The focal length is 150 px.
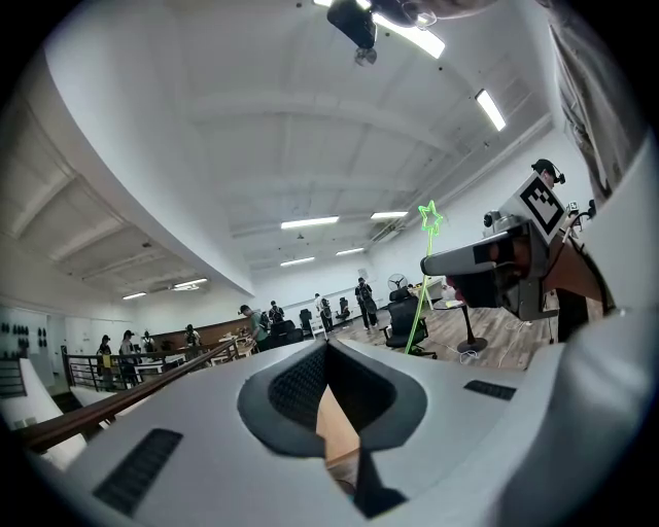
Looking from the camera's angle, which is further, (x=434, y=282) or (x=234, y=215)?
(x=434, y=282)

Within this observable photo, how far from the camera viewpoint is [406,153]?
2920mm

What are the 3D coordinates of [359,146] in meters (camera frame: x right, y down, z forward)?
(0.602, -2.295, 2.582)

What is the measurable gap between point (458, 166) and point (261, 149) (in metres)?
4.585

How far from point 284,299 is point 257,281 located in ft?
4.144

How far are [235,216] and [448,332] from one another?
4880 mm

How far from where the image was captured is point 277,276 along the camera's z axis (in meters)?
5.984

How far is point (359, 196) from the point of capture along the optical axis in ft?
12.761

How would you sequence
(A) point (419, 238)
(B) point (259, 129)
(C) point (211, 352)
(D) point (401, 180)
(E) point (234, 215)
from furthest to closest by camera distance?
(A) point (419, 238) → (D) point (401, 180) → (E) point (234, 215) → (B) point (259, 129) → (C) point (211, 352)

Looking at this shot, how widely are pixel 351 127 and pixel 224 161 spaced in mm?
2212

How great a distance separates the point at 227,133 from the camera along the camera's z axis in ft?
5.302

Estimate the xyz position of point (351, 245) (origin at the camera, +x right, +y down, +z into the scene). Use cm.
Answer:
(93.0, -76.2, 630.6)

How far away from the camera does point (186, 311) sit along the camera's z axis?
178.65 inches

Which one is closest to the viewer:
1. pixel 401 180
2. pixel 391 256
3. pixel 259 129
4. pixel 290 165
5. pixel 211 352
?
pixel 211 352

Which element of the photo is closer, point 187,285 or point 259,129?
point 259,129

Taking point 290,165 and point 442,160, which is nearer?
point 290,165

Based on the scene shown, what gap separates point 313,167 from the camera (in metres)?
2.758

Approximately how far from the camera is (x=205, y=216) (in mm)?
1972

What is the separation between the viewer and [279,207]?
3405mm

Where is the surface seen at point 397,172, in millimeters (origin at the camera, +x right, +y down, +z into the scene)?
(1762, -2347, 3447)

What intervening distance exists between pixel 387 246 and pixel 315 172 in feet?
14.103

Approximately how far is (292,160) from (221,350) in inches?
128.32

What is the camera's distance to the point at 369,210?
15.127 ft
